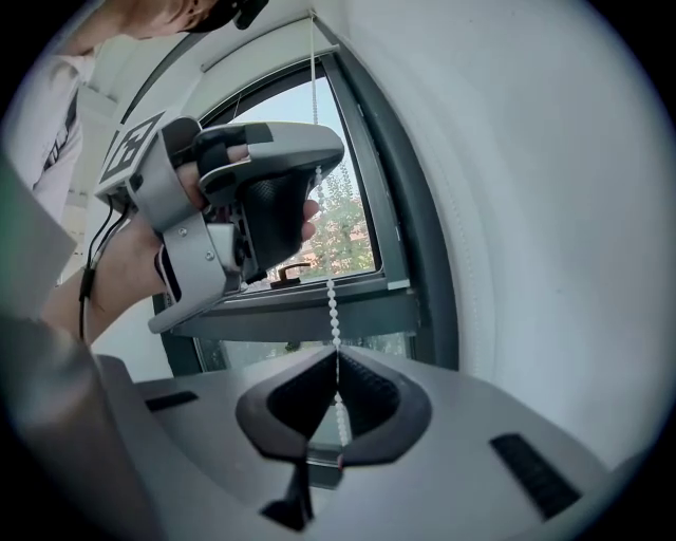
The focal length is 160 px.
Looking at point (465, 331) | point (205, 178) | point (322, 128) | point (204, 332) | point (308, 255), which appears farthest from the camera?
point (308, 255)

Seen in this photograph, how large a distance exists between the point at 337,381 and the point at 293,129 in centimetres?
18.1

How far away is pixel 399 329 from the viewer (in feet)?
0.784

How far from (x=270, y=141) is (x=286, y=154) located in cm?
1.7

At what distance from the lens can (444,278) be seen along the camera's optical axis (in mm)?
179

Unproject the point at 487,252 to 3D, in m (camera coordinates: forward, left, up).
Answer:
(0.108, -0.128, 0.013)

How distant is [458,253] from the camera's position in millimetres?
155

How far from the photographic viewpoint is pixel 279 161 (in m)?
0.103

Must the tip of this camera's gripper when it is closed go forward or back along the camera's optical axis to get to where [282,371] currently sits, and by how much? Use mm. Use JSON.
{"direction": "back", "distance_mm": 54}

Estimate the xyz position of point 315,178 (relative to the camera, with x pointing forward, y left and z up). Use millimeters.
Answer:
(129, 20, 78)

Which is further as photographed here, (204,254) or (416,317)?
(416,317)

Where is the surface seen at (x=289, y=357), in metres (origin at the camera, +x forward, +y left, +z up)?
(0.066, 0.022, -0.042)

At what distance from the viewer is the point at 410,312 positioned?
236mm

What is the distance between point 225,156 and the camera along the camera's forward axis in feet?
0.296

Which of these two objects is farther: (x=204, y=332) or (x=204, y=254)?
(x=204, y=332)

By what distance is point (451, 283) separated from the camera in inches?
6.94

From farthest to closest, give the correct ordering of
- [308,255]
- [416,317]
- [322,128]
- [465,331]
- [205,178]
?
[308,255], [416,317], [465,331], [322,128], [205,178]

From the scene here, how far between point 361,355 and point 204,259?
0.376 ft

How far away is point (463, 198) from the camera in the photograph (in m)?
0.125

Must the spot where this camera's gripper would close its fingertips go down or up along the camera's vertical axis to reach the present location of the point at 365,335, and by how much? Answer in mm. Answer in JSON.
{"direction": "down", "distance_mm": 60}

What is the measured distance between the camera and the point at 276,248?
13.4 cm

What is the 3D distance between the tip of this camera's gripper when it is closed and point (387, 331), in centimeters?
16.9

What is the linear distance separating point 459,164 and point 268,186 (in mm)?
173

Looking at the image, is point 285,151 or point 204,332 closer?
point 285,151

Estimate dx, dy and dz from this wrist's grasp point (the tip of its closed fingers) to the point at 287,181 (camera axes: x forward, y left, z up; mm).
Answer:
(15, 35, 125)

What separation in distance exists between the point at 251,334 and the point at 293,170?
0.316 meters
